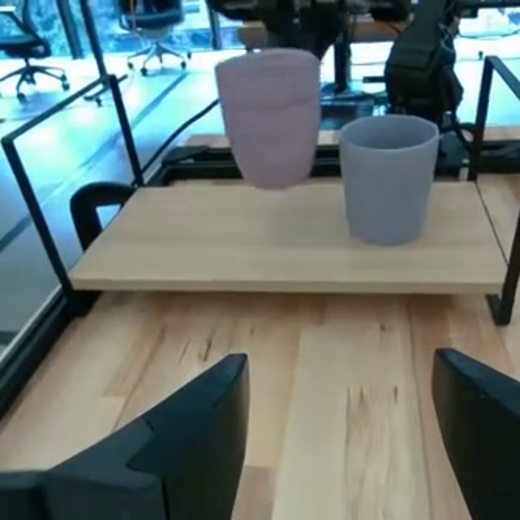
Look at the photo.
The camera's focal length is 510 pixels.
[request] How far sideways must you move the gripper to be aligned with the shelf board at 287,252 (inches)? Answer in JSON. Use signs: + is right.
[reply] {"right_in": -0.6}
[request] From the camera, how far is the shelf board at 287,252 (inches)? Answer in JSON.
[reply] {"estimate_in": 18.9}
